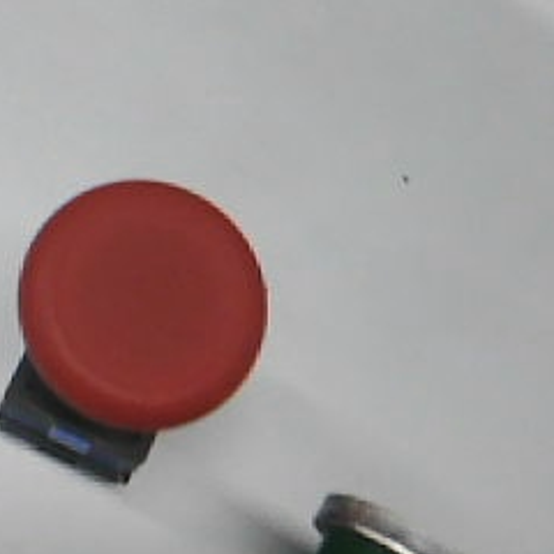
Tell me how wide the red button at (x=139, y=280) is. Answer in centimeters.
Approx. 4 cm
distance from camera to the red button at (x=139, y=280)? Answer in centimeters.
Approx. 17 cm
